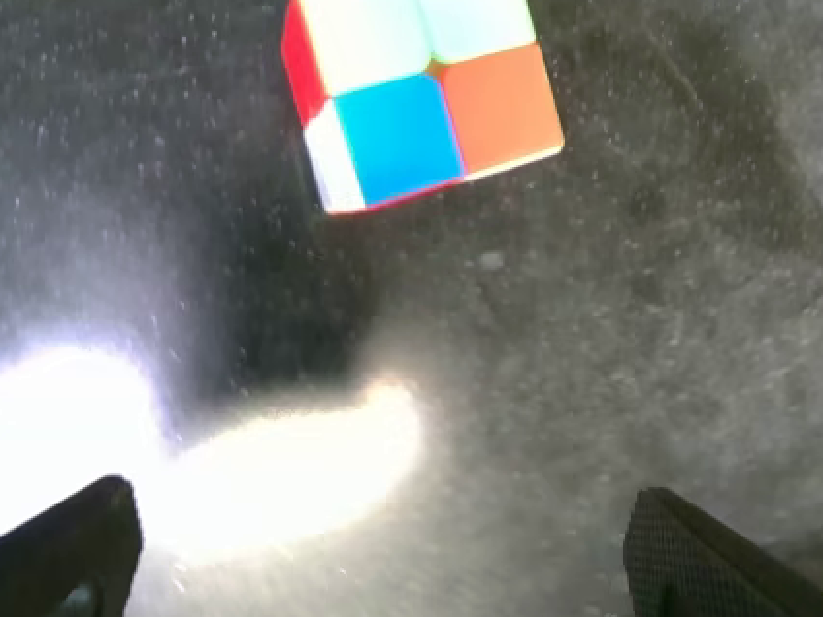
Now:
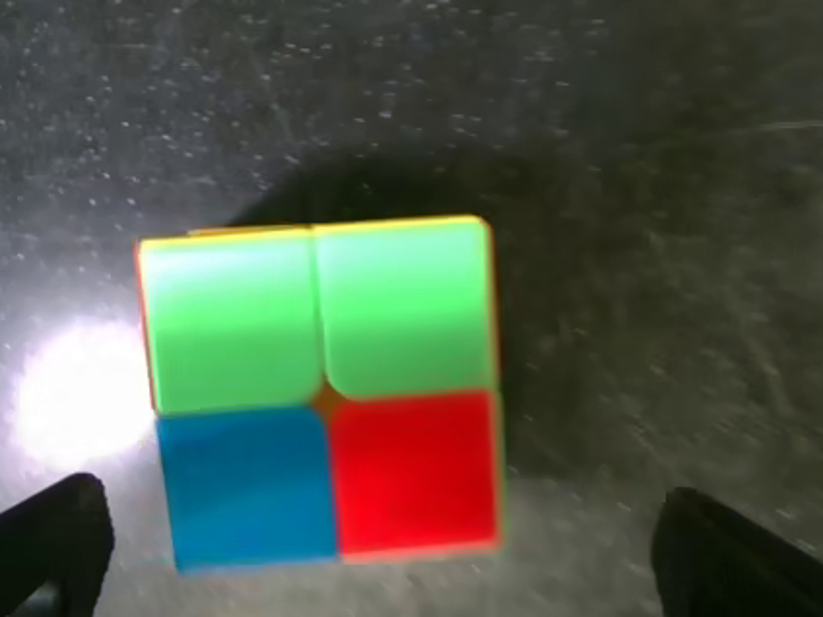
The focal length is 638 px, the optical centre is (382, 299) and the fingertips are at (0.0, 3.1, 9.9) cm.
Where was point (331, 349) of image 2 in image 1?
[434, 32]
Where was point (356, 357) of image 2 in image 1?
[450, 35]
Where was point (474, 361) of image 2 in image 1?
[522, 23]
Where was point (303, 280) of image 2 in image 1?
out of view
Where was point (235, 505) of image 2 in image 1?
[394, 150]
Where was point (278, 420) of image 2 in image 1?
[410, 84]
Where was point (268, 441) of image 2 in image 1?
[407, 101]
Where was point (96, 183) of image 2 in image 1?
[184, 24]
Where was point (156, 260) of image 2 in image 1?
out of view
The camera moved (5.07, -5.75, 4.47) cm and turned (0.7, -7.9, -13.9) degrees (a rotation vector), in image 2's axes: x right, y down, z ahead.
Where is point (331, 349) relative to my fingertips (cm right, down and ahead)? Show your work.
Match in image 1: (434, 32)
Lens distortion: small
Without the rotation = (434, 32) rotated by (-0.7, 7.9, 13.9) degrees = (587, 65)
Parallax in y = 65 - 349 = -284 px
Pixels from centre = 65 - 299 = -234 px
Depth = (focal length * move down - pixels from centre * move ahead) / parallax = (638 * (-5.75) - (-234) * 4.47) / (-284) = (-3668.5 - (-1045.98)) / (-284) = -2622.52 / (-284) = 9.2 cm
Right of the camera = (x - centre x) * depth / focal length = (331 - 382) * 9.2 / 638 = -0.7 cm
Down from the camera = (y - centre y) * depth / focal length = (349 - 299) * 9.2 / 638 = 0.7 cm
Offset = (right, down, depth) - fingertips = (-0.7, 0.7, 9.2) - (0.0, 3.1, 9.9) = (-0.7, -2.4, -0.7) cm
Between the fingers? no
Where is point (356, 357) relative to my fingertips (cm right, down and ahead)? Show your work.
Match in image 1: (450, 35)
Lens distortion: small
Without the rotation = (450, 35) rotated by (-0.7, 7.9, 13.9) degrees = (602, 71)
Parallax in y = 71 - 357 = -286 px
Pixels from centre = 71 - 299 = -228 px
Depth = (focal length * move down - pixels from centre * move ahead) / parallax = (638 * (-5.75) - (-228) * 4.47) / (-286) = (-3668.5 - (-1019.16)) / (-286) = -2649.34 / (-286) = 9.3 cm
Right of the camera = (x - centre x) * depth / focal length = (356 - 382) * 9.3 / 638 = -0.4 cm
Down from the camera = (y - centre y) * depth / focal length = (357 - 299) * 9.3 / 638 = 0.8 cm
Offset = (right, down, depth) - fingertips = (-0.4, 0.8, 9.3) - (0.0, 3.1, 9.9) = (-0.4, -2.3, -0.6) cm
Between the fingers? no
